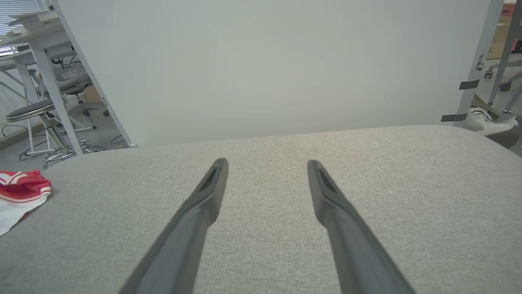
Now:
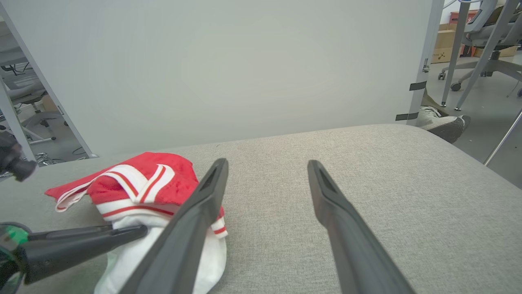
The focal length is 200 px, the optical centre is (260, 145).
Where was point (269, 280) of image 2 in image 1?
[319, 281]
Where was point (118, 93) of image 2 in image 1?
[158, 87]
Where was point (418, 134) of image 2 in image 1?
[471, 137]
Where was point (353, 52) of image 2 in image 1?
[399, 47]
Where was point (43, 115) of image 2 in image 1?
[85, 105]
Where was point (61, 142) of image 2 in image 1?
[101, 131]
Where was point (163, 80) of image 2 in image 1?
[200, 74]
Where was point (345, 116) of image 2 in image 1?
[385, 115]
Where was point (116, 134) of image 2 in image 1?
[154, 125]
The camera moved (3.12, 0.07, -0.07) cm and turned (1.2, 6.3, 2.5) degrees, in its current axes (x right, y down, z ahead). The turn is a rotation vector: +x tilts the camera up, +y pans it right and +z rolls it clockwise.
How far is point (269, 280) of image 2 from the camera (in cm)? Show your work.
Same point in image 1: (319, 281)
Lens distortion: small
Corrected for the turn = (319, 281) rotated by (-1.2, -6.3, -2.5) degrees = (302, 281)
Disparity in x = 302 - 269 = 33 px
Pixels from centre = 302 - 260 = 42 px
Depth = (focal length × move right - pixels from centre × move ahead) / disparity = (200 × 3.12 - 42 × (-0.07)) / 33 = (624 - (-2.94)) / 33 = 626.94 / 33 = 19.0 cm
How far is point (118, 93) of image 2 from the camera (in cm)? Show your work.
Same point in image 1: (158, 87)
Lens distortion: small
Corrected for the turn = (158, 87) rotated by (-1.2, -6.3, -2.5) degrees = (127, 93)
Disparity in x = 127 - 118 = 9 px, too small to triangulate
Depth by eye ≈ 64.4 cm
